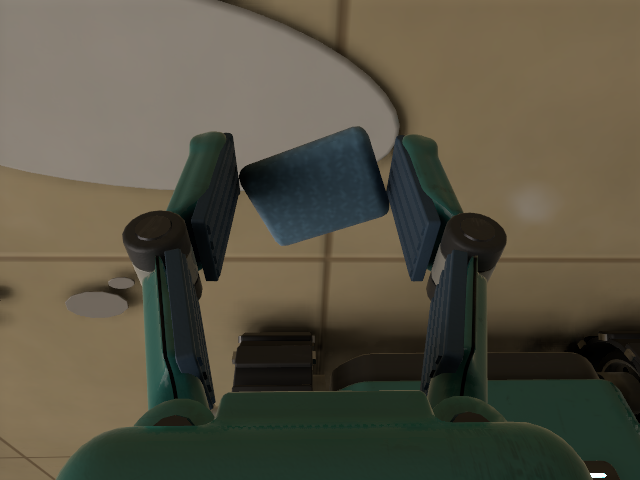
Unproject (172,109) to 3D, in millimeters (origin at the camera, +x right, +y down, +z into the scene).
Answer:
(-96, -85, 269)

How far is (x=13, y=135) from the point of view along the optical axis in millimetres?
279

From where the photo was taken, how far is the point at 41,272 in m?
0.387

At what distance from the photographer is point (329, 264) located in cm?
38.9

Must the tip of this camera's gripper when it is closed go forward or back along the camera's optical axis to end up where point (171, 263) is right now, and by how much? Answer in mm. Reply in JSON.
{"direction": "back", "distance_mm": 42}

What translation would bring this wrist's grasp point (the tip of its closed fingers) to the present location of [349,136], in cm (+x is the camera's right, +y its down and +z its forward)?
(1.1, -1.5, -0.6)

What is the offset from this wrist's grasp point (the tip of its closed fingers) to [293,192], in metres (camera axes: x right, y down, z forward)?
(-0.007, 0.001, 0.007)

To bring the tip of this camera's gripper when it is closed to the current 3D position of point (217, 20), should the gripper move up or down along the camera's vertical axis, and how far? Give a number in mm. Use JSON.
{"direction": "up", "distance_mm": 106}

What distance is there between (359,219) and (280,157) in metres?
0.037

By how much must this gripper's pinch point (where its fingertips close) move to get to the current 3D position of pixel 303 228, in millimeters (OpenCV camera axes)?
(-4, 14, 18)

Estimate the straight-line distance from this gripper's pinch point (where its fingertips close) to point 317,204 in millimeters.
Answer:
12

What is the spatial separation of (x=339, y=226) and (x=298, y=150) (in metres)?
0.034

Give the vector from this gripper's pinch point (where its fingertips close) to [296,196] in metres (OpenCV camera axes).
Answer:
(-0.006, 0.003, 0.008)

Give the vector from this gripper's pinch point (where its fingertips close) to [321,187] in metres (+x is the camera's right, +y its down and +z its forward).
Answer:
(0.002, 0.000, 0.005)

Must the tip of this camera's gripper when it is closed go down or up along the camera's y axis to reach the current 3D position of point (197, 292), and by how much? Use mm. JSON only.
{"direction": "down", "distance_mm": 32}

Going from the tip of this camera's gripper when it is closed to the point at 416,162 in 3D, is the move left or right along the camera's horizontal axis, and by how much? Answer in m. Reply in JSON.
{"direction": "right", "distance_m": 0.031}

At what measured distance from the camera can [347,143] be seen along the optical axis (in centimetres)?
13.0

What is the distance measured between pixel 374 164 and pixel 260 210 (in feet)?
0.142

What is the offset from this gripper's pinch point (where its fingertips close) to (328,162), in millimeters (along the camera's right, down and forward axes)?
(5, -7, -1)

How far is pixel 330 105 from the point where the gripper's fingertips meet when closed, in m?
0.153
